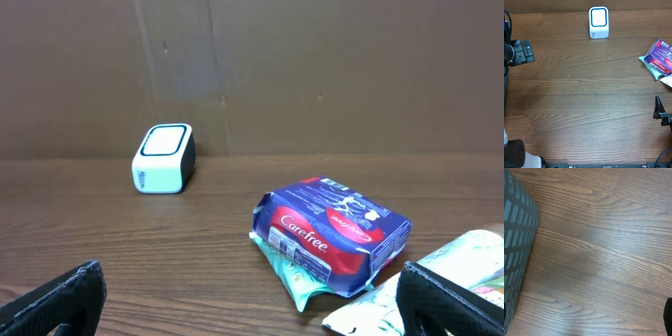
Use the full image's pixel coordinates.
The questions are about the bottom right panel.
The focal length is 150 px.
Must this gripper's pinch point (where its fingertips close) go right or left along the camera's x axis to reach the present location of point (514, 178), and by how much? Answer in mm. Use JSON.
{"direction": "left", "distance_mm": 91}

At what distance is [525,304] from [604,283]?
0.212 metres

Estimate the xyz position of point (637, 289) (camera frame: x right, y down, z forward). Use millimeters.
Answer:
(122, 91, 377)

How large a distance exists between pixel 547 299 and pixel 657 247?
0.301 meters

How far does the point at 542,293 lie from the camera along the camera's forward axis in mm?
382

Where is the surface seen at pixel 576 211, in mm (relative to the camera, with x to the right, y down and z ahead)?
(-29, -99, 367)

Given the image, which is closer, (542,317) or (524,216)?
(524,216)

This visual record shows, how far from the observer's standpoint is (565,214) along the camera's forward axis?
36.7cm

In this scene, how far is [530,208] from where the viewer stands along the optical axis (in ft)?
0.876

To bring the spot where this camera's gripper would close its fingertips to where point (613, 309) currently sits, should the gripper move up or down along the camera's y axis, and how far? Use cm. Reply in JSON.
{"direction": "down", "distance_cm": 11.1}

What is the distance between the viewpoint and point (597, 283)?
1.239 ft

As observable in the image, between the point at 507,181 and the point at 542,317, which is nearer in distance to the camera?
the point at 507,181

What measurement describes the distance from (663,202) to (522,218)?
12.42 inches

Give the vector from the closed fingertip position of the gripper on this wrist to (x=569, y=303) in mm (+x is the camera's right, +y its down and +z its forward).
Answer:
(-42, 96, 287)

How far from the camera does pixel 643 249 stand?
1.216ft

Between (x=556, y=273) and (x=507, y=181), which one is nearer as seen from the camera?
(x=507, y=181)

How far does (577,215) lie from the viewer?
1.205 feet

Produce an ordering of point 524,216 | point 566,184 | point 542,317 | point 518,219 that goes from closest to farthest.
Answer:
point 518,219, point 524,216, point 566,184, point 542,317

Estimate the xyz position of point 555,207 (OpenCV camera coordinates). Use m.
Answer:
(-0.080, -0.110, 0.366)

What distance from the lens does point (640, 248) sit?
1.215 feet

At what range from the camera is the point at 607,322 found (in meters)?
0.384

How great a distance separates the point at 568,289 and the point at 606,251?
0.134 meters

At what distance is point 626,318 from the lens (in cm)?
38.3

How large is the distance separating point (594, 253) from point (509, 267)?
19.5 centimetres

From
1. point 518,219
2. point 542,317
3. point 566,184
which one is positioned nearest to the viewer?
point 518,219

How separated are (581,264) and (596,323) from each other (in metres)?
0.155

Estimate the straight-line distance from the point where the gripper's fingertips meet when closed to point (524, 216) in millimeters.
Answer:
204
